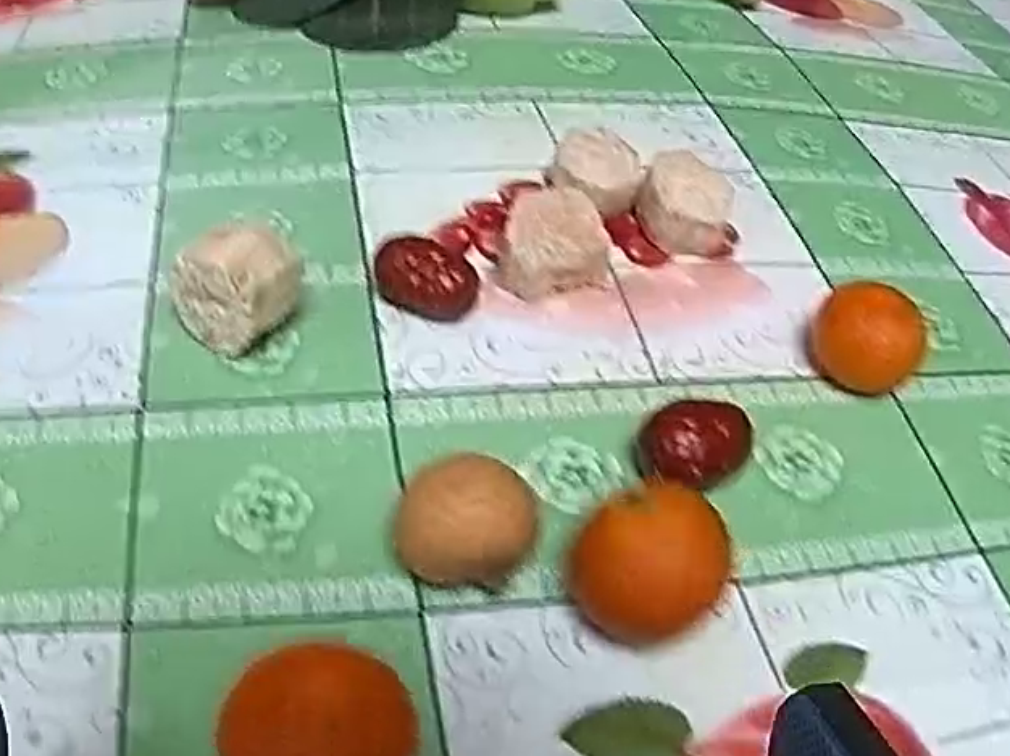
Can you see whether the tan round fruit located at x=465, y=524 or the red date located at x=420, y=278 is farther from the camera? Return JSON. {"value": "red date"}
Please give distance of the tan round fruit located at x=465, y=524 from the orange located at x=313, y=743. Measure in millimeters. Return JSON. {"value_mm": 54}
Tell me how wide the tan round fruit located at x=465, y=524 is. Measure in millimeters. Return JSON. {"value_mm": 27}
Could you estimate how far the orange located at x=313, y=743 is from the camera? Measure in millimeters. Return JSON. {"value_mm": 147}
